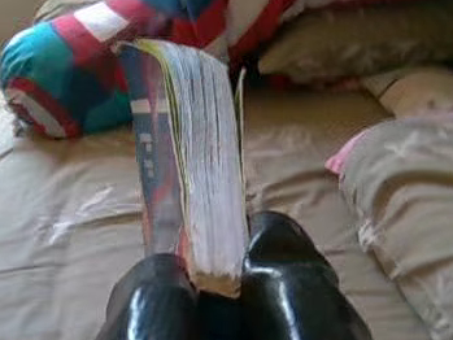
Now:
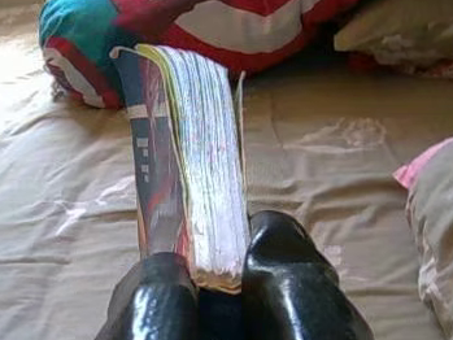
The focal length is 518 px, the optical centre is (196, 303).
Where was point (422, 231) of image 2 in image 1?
[355, 201]
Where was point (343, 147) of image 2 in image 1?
[279, 149]
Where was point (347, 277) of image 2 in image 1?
hidden
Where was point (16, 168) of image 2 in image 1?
out of view
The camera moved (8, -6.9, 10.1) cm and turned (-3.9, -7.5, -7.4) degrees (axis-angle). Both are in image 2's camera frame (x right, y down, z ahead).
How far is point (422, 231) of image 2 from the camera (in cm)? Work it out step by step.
Match in image 1: (355, 201)
Lens distortion: small
Corrected for the turn = (355, 201) rotated by (3.9, 7.5, 7.4) degrees = (451, 185)
Parallax in y = 185 - 231 = -46 px
Pixels from centre = 185 - 303 = -118 px
Depth = (focal length × move down - pixels from centre × move ahead) / parallax = (518 × (-6.9) - (-118) × 10.1) / (-46) = (-3574.2 - (-1191.8)) / (-46) = -2382.4 / (-46) = 51.8 cm
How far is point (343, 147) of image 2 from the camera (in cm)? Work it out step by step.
Match in image 1: (279, 149)
Lens distortion: small
Corrected for the turn = (279, 149) rotated by (3.9, 7.5, 7.4) degrees = (376, 121)
Parallax in x = 376 - 343 = 33 px
Pixels from centre = 376 - 196 = 180 px
Depth = (focal length × move right - pixels from centre × move ahead) / parallax = (518 × 8 - 180 × 10.1) / 33 = (4144 - 1818) / 33 = 2326 / 33 = 70.5 cm
